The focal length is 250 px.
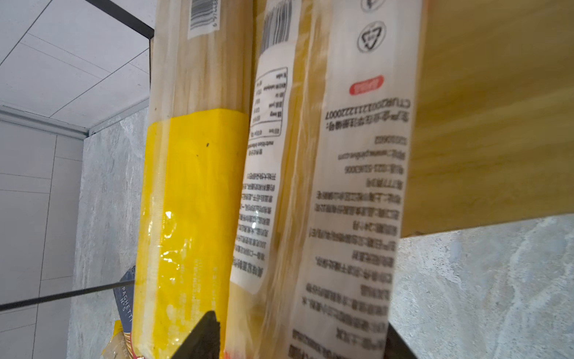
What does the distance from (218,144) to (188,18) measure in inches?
3.07

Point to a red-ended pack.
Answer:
(354,178)

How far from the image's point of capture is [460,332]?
0.228 meters

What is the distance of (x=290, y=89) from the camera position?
0.098 meters

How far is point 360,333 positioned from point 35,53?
26.36 inches

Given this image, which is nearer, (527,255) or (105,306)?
(527,255)

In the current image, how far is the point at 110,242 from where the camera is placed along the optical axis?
0.610 meters

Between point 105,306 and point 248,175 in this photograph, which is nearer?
point 248,175

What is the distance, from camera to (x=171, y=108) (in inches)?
6.06

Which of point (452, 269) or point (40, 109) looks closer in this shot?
point (452, 269)

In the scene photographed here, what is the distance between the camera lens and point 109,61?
49.2cm

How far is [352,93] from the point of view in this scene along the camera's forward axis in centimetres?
7.8

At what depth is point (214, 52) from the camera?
0.140 metres

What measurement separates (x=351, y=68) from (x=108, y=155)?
0.766 metres

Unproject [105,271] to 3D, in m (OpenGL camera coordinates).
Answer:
(-0.427, -0.203, -0.604)

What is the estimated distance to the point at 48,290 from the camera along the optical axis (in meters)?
0.687

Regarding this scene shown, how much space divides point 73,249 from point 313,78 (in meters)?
0.924

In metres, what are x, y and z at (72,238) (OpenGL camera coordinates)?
(-0.614, -0.159, -0.740)
